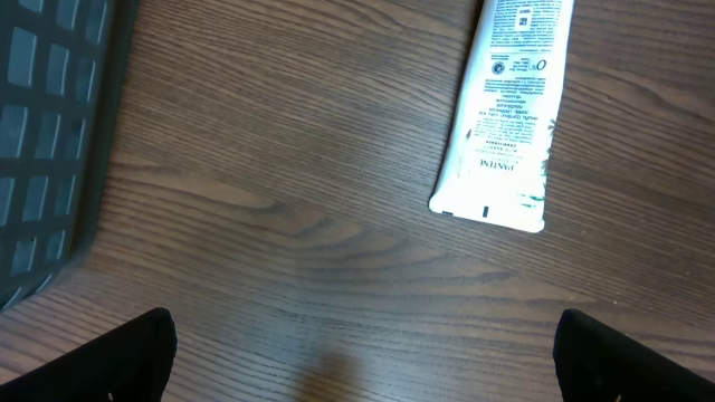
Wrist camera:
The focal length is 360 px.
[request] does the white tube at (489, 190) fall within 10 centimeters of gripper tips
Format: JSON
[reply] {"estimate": false}
